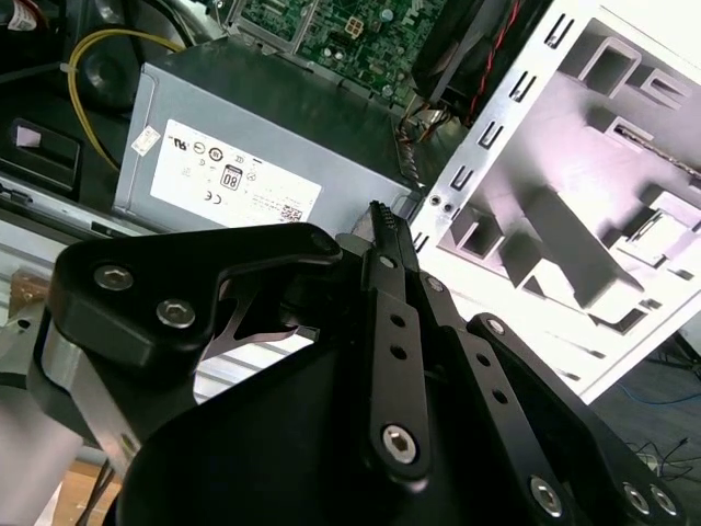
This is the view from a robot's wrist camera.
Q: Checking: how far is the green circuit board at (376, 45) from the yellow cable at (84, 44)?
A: 7.4 inches
